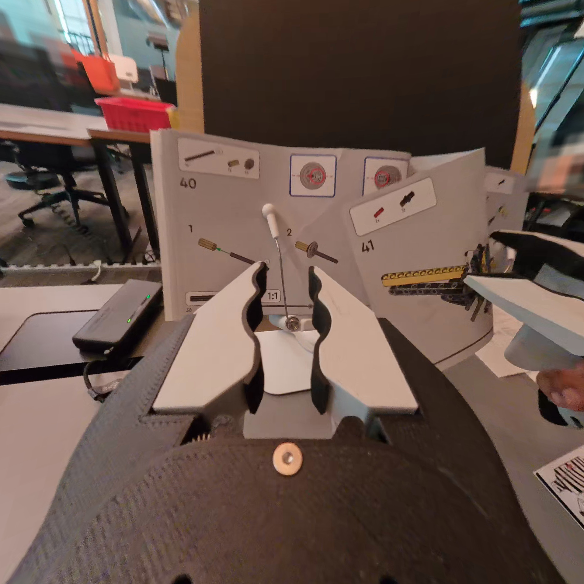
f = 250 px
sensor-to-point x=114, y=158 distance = 3.22 m
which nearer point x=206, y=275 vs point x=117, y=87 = Point x=206, y=275
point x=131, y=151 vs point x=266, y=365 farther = Point x=131, y=151
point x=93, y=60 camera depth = 2.48 m
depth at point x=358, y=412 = 0.06 m
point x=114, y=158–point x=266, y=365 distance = 4.13 m
